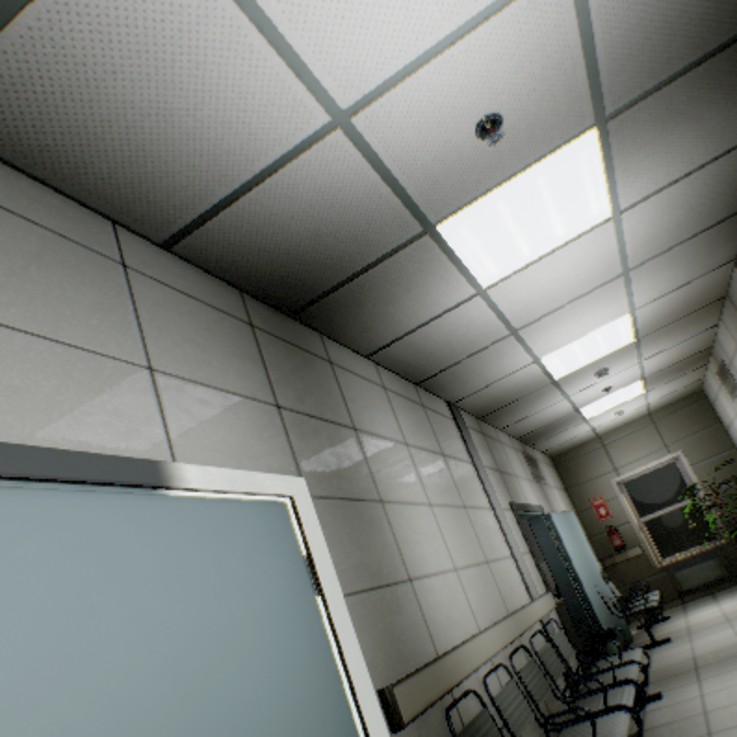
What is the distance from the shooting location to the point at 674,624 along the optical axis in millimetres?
8174

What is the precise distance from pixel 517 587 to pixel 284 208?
12.8 ft

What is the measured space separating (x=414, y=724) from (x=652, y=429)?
9567 mm

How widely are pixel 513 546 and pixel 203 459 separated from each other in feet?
13.3

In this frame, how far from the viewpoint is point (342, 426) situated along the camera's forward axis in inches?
141

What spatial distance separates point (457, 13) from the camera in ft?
7.39

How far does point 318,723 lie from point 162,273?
195 cm

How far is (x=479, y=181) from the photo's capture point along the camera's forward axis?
313 cm

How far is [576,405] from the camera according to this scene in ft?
27.0

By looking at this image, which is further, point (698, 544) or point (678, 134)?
point (698, 544)

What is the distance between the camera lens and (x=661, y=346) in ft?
23.1

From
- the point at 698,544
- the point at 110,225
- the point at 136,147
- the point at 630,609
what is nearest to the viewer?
the point at 136,147

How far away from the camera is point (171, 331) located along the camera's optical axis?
2555mm

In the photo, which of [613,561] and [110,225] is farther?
[613,561]

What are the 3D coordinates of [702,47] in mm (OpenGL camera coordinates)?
(1565, 1482, -2810)

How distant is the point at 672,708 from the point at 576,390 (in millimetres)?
3886

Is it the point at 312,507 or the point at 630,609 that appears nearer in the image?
the point at 312,507

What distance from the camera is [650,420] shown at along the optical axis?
1074 centimetres

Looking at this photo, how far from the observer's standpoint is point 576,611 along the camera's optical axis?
7258 millimetres

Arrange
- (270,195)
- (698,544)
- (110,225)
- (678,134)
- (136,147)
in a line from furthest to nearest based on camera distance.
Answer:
1. (698,544)
2. (678,134)
3. (270,195)
4. (110,225)
5. (136,147)

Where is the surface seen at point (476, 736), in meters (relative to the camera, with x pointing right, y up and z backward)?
(0.56, -1.89, -2.86)

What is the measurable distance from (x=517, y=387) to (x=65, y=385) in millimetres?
5266

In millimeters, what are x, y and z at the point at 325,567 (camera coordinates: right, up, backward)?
(-183, -891, -2588)
